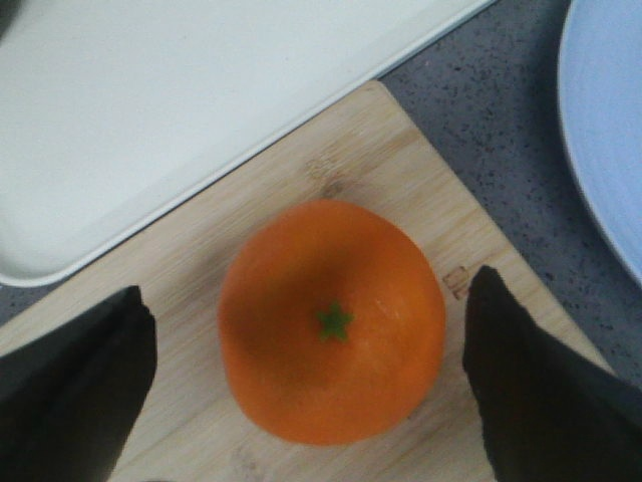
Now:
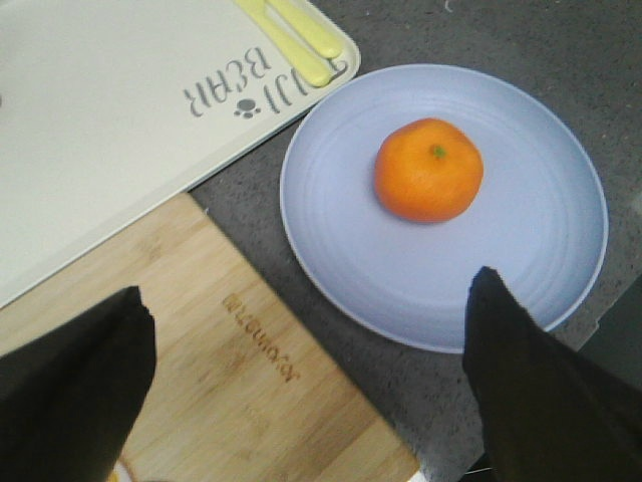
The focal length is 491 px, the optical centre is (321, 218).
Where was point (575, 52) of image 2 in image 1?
out of view
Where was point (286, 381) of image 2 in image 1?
hidden
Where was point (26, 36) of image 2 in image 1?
out of view
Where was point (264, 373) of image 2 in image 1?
hidden
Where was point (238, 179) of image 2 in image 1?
[454, 62]
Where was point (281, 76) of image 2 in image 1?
out of view
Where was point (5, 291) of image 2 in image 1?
[109, 223]
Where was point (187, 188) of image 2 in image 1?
[376, 75]
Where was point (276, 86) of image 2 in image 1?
out of view
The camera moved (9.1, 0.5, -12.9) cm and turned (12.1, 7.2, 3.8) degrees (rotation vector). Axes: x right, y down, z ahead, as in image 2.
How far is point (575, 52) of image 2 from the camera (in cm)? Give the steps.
Same point in image 1: out of view, so can't triangulate
Estimated depth: about 42.7 cm
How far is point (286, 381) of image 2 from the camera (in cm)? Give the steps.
Same point in image 1: hidden, so can't triangulate
Estimated depth: about 29.9 cm
